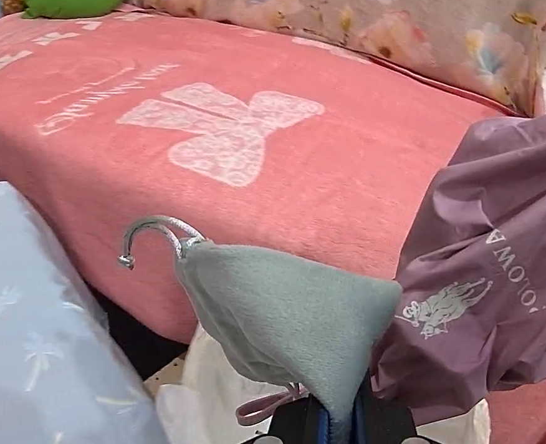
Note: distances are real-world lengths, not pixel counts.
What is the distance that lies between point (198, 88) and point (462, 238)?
0.541m

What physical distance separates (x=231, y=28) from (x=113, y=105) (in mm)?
522

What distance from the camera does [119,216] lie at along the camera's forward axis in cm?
42.7

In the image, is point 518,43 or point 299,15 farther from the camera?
point 299,15

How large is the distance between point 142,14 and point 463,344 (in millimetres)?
1181

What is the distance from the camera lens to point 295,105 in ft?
1.885

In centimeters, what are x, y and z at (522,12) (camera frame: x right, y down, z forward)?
(51.4, -49.5, 62.9)

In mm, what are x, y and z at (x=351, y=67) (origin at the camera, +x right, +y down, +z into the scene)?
(156, -341, 776)

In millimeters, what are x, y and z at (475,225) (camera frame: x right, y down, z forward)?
(61, 0, 105)

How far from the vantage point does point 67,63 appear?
0.611 m

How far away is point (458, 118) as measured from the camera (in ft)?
2.218

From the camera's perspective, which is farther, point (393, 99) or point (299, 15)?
point (299, 15)

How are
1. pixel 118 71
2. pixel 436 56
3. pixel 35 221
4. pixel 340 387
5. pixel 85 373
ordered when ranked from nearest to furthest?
pixel 340 387 < pixel 85 373 < pixel 35 221 < pixel 118 71 < pixel 436 56

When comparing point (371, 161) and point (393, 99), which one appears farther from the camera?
point (393, 99)

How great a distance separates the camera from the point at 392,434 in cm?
7.6

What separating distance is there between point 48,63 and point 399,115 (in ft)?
2.195

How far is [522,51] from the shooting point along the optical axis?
0.684m

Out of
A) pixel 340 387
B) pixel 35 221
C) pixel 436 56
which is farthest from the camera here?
pixel 436 56

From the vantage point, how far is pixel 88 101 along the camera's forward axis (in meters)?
0.498

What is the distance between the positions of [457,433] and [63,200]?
525mm

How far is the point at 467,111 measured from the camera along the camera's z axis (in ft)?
2.365

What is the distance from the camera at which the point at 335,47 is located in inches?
35.24

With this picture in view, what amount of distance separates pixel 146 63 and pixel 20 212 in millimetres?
380
